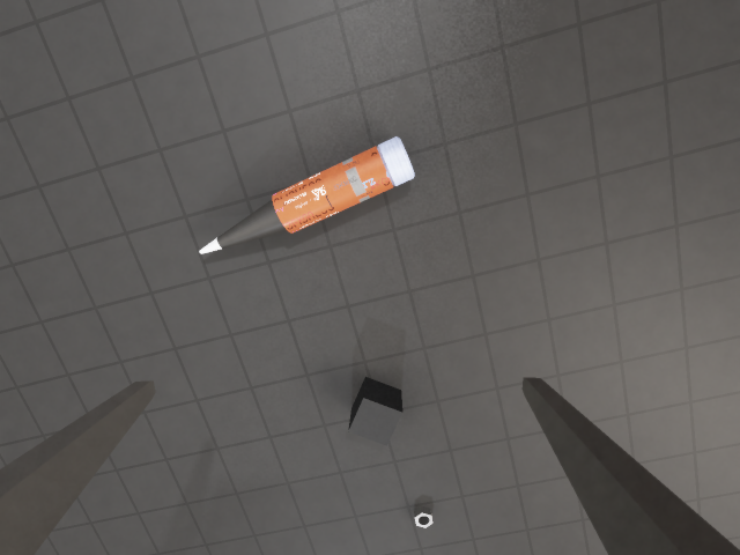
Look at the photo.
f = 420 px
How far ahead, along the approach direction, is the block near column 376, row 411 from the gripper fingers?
0.078 meters ahead.
